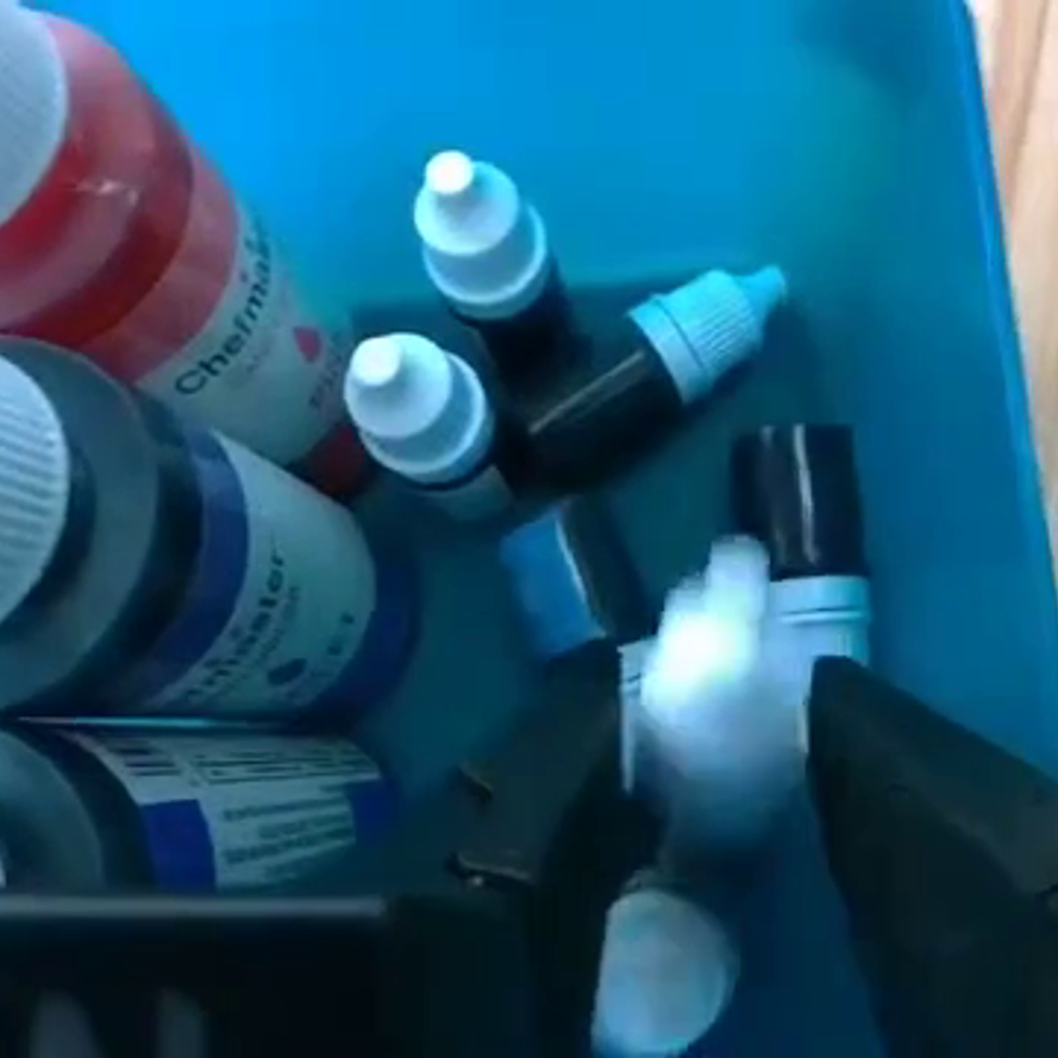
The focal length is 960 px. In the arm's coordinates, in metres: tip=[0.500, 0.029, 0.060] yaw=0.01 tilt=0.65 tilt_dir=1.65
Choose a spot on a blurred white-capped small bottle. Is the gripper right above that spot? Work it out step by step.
Blurred white-capped small bottle: at (712, 674)
Spot straight below the gripper: (735, 703)
Error right in the picture ≈ -0.003 m
Error up in the picture ≈ 0.003 m
Picture right, in the arm's axes = (cos(yaw), sin(yaw)) = (cos(0.01), sin(0.01)) = (1.000, 0.010)
Picture up, in the arm's axes = (-sin(yaw), cos(yaw)) = (-0.010, 1.000)
Move = error right * picture right + error up * picture up = -0.003 * (1.000, 0.010) + 0.003 * (-0.010, 1.000) = (-0.003, 0.003) m
Target = tip + move = (0.500, 0.029) + (-0.003, 0.003) = (0.497, 0.032) m
Length of the move = sqrt((-0.003)^2 + 0.003^2) = 0.004 m
Lined up (within 0.02 m)? 0.004 < 0.02, so yes
